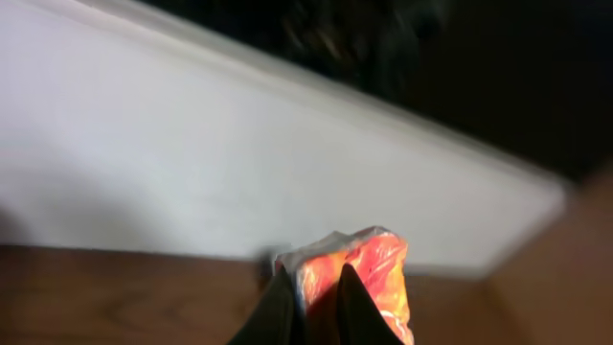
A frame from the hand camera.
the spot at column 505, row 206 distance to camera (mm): 761
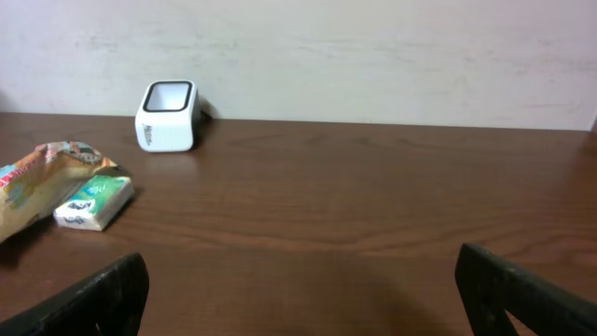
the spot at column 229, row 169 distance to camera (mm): 452
